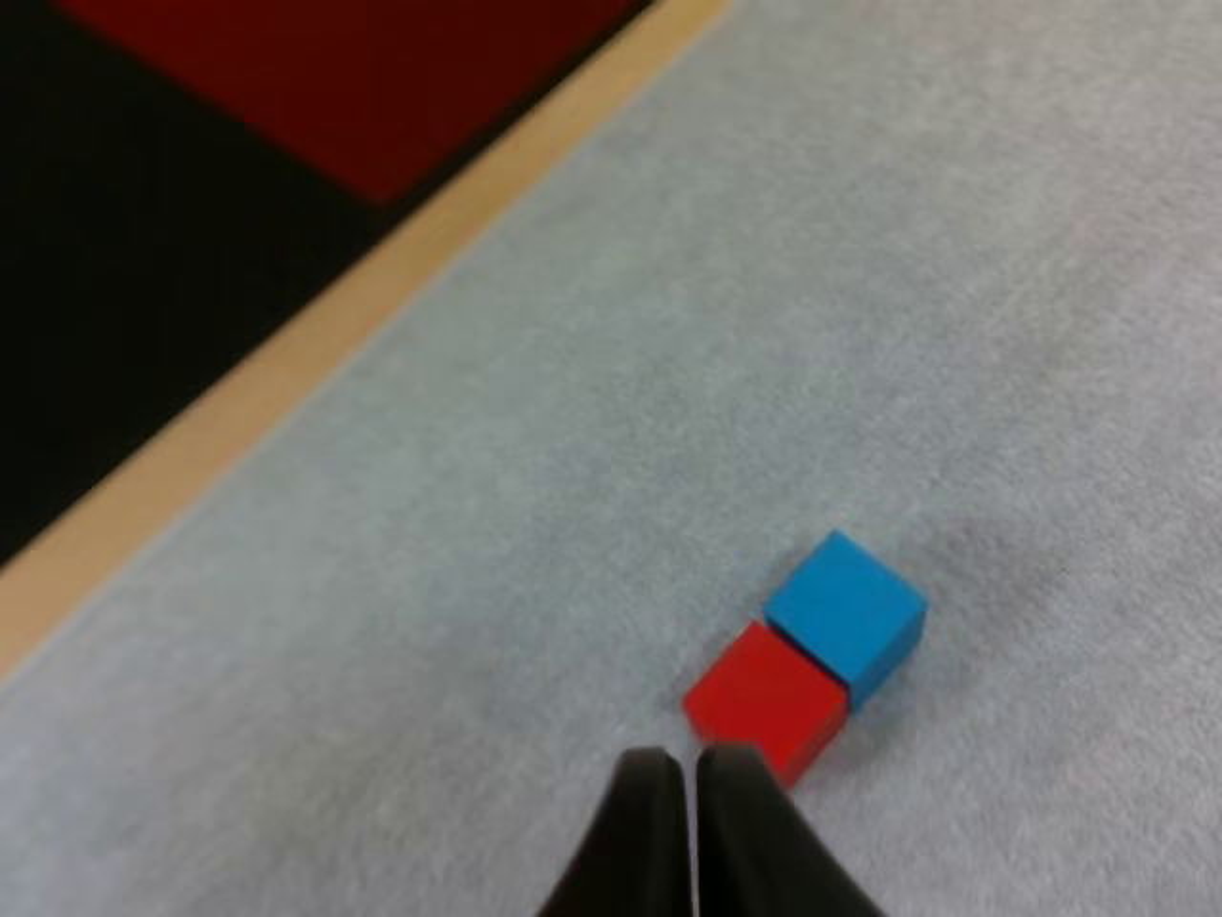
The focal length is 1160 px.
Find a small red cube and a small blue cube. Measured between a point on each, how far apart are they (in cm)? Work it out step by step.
Small red cube: pixel (766, 698), depth ≈ 36.5 cm
Small blue cube: pixel (846, 610), depth ≈ 37.4 cm
Offset in the image plane ≈ 3.8 cm
Depth offset = 37.4 − 36.5 = 0.9 cm
Distance = √(offset in the image plane² + depth offset²) = √(3.8² + 0.9²) = 3.9 cm
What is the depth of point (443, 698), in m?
0.423
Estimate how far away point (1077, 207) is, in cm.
47.7
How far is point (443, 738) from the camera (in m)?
0.417
